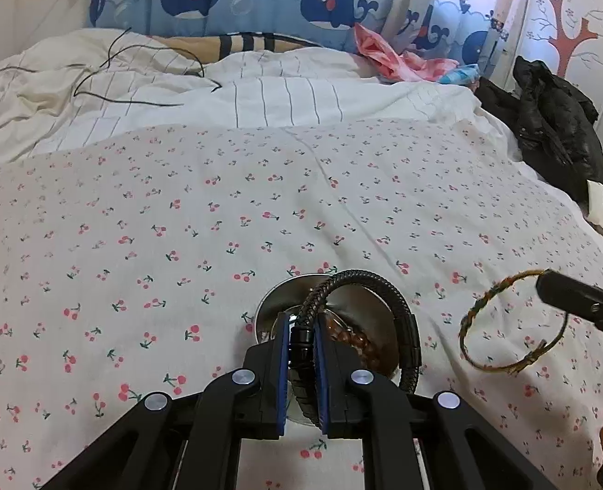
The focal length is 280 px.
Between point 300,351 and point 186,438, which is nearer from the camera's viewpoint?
point 186,438

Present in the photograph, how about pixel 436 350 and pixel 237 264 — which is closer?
pixel 436 350

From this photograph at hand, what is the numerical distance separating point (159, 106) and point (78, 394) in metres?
0.513

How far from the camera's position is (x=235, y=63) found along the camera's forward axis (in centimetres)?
66.1

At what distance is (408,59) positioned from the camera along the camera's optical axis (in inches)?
34.66

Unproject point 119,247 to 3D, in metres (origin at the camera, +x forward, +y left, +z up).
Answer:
(0.229, 0.172, -0.002)

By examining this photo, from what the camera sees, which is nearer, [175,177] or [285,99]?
[175,177]

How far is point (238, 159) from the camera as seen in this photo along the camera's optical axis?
1.225ft

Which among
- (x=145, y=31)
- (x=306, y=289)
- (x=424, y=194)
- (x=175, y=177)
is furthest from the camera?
(x=145, y=31)

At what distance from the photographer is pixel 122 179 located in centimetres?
30.4

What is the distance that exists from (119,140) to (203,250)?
28.5 centimetres

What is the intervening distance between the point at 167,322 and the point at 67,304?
95 mm

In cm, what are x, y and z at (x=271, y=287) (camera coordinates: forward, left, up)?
(23.8, 2.5, -3.6)

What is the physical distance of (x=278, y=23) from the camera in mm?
747

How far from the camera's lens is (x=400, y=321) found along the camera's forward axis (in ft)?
0.427

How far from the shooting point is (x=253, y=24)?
72.4 centimetres

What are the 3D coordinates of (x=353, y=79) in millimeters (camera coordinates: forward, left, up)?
(721, -153, 485)

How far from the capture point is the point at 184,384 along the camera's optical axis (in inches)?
6.35

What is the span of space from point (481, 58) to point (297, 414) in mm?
1508

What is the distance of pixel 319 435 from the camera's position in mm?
154

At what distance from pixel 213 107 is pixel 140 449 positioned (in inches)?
21.03

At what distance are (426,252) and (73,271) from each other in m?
0.351

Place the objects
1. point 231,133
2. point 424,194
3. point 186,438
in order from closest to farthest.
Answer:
point 186,438 → point 424,194 → point 231,133
